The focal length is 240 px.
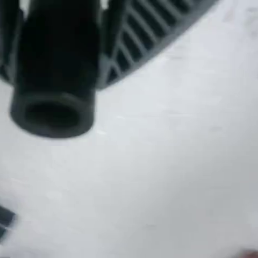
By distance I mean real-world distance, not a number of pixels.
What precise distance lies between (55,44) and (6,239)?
23.6 centimetres

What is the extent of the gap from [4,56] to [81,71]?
0.066ft

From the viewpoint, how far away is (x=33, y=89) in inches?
2.08

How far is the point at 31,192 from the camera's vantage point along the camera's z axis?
0.24m

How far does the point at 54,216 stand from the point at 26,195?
0.124 ft

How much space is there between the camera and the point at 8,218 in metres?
0.23

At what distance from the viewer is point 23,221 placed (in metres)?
0.23

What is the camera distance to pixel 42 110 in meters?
0.06

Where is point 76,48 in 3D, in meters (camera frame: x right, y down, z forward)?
(-0.012, -0.019, 0.056)

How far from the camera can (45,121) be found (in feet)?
0.20

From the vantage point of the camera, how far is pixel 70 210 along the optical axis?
234mm

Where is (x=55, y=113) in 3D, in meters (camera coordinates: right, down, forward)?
(-0.019, -0.004, 0.061)

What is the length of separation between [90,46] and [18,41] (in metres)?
0.02

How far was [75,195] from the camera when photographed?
9.40 inches

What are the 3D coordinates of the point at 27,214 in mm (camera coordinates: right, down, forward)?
(-99, 84, 235)

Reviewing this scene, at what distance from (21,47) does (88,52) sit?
0.62 inches

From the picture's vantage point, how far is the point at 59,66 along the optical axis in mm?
53
